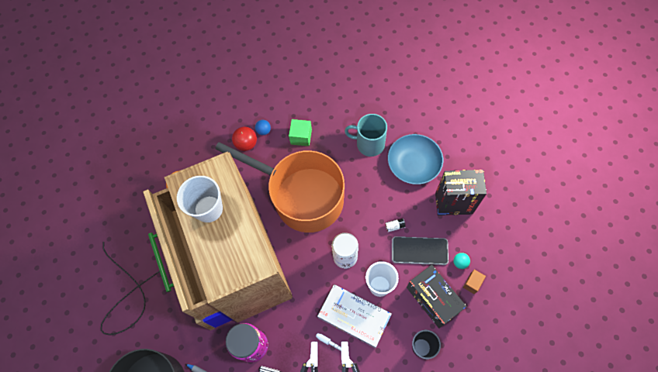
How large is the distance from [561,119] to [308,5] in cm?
87.9

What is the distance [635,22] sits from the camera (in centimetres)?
168.1

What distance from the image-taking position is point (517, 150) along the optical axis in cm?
153.2

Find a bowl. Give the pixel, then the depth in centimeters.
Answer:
(415, 159), 153.0 centimeters

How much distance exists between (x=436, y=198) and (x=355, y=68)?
19.42 inches

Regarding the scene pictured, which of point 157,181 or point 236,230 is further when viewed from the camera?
point 157,181

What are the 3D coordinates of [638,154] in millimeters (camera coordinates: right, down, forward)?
(888, -90, 1513)

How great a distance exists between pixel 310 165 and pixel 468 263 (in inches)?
20.01

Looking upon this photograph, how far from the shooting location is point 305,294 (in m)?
1.401

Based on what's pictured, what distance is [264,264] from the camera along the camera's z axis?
1.119 m

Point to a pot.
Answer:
[302, 187]

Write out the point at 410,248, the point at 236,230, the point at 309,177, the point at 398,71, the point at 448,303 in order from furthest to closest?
the point at 398,71 > the point at 309,177 > the point at 410,248 > the point at 448,303 > the point at 236,230

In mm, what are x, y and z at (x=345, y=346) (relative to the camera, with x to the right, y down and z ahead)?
(31, 297, 979)

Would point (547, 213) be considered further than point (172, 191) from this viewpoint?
Yes

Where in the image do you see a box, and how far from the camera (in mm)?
(460,192), 1320 mm

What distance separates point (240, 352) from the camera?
1217mm

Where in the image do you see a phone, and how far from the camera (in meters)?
[420,250], 1.425 meters

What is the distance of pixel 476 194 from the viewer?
131.7 centimetres

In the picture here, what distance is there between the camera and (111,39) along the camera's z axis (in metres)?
1.733

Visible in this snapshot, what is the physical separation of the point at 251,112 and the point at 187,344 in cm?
69.2

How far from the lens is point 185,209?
110.4 centimetres
